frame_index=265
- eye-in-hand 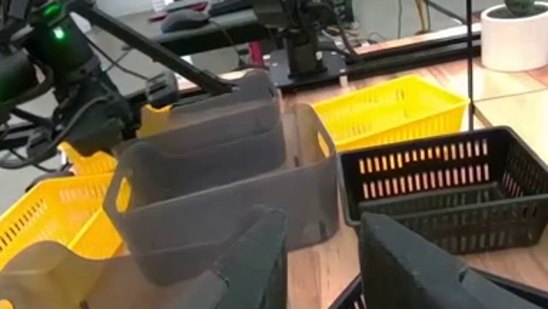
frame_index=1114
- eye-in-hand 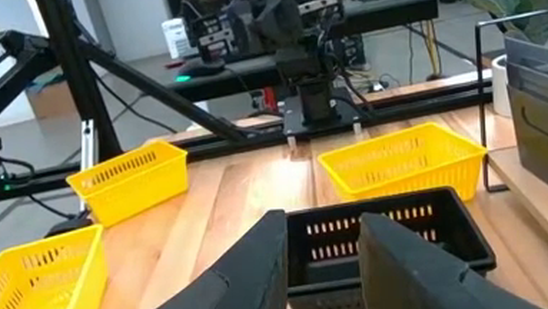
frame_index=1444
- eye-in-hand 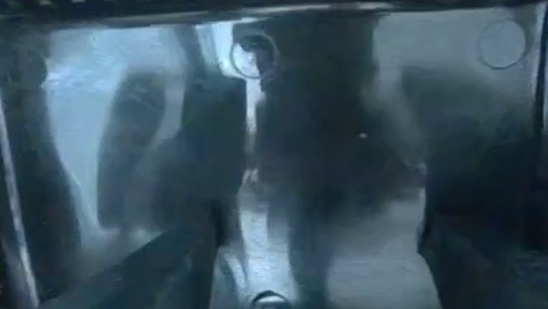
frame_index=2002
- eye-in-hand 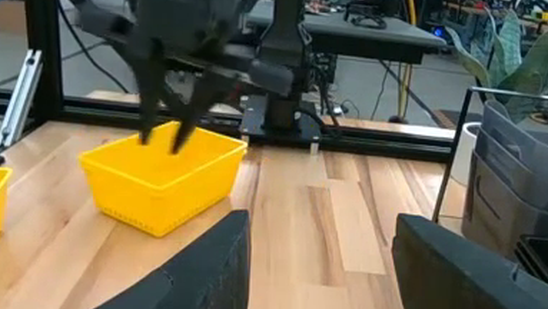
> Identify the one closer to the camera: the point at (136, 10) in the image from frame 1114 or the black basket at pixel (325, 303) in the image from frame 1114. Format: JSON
{"estimate": "black basket at pixel (325, 303) in the image from frame 1114"}
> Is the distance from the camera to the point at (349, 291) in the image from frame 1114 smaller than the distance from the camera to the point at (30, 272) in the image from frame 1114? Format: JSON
{"estimate": true}
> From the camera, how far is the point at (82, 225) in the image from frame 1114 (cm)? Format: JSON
{"estimate_cm": 63.8}
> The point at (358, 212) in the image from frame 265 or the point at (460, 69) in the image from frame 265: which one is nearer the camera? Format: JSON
{"estimate": "point at (358, 212) in the image from frame 265"}
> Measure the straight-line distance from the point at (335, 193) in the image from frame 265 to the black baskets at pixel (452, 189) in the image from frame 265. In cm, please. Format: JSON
{"estimate_cm": 12.1}
